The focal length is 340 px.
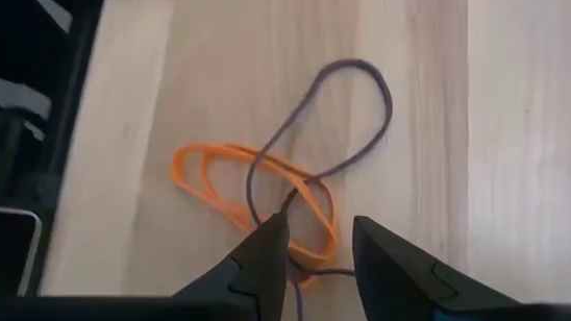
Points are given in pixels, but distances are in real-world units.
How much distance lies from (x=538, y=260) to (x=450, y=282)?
0.258 ft

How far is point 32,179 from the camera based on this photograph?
0.530 ft

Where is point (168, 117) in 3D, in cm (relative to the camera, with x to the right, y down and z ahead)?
(-5.6, -2.1, 16.3)

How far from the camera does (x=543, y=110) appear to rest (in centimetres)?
12.7

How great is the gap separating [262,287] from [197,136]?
108 millimetres

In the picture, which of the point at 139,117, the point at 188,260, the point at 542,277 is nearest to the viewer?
the point at 542,277

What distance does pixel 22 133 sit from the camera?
0.529 ft

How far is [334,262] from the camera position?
131 mm

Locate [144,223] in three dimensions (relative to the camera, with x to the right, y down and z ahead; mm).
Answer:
(-64, 29, 153)

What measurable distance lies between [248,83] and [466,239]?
0.111 metres

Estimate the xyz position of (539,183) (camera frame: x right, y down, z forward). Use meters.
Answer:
(0.093, 0.009, 0.122)

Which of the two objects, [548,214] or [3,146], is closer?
[548,214]

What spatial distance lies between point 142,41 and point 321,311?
0.157 meters

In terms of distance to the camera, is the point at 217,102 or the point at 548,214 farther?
the point at 217,102

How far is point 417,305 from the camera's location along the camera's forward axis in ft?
0.207

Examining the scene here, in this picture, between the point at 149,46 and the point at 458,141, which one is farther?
the point at 149,46

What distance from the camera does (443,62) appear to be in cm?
14.0

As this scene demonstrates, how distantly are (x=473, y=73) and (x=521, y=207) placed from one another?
0.056 meters

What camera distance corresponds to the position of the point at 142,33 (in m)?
0.179

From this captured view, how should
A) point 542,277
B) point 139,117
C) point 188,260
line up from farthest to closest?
point 139,117 > point 188,260 > point 542,277

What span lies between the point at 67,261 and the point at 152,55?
0.352 ft

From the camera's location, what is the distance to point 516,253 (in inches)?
4.65

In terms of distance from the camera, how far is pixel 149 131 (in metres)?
0.163
